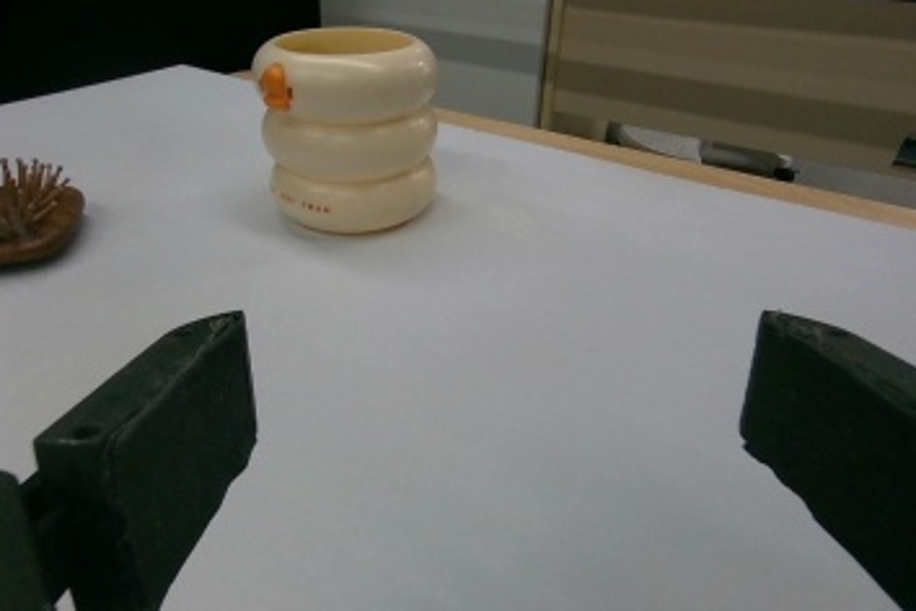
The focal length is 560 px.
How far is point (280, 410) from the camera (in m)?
0.22
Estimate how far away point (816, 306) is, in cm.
28.0
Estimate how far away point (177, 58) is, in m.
1.48
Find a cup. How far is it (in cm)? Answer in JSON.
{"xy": [345, 125], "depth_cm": 29.4}
